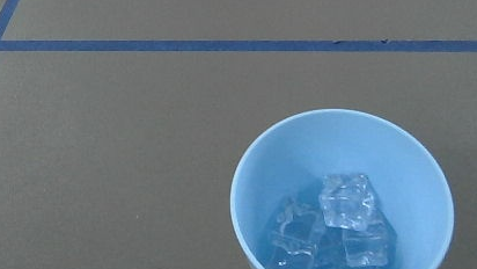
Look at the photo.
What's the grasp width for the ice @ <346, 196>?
23 millimeters
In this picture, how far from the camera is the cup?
223 millimeters
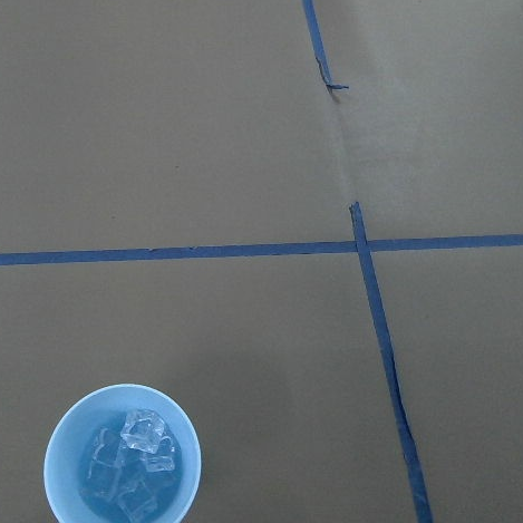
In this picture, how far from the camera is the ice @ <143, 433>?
304 millimeters
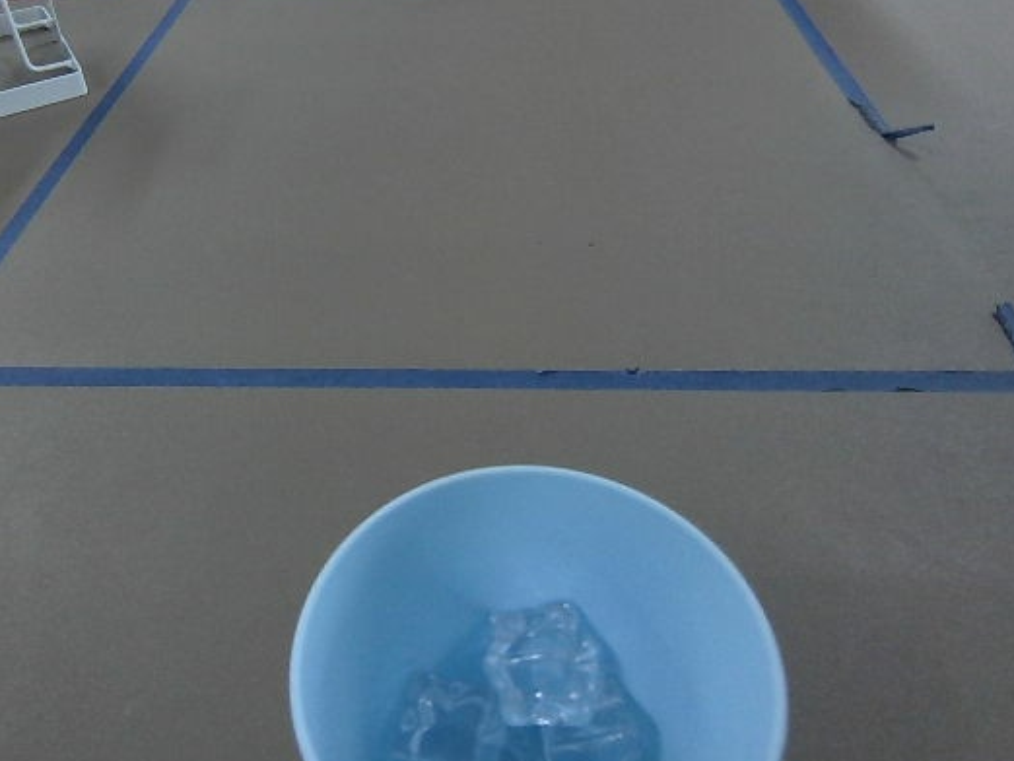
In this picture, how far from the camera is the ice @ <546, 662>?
185 millimeters
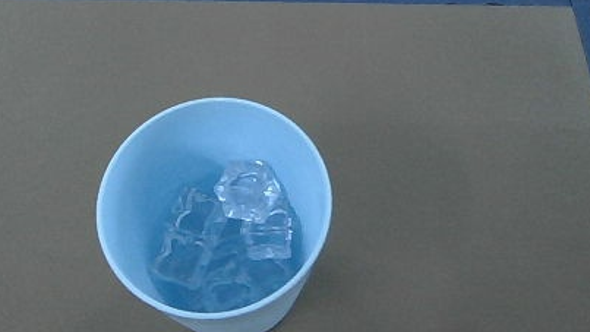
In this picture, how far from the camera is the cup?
255 millimeters
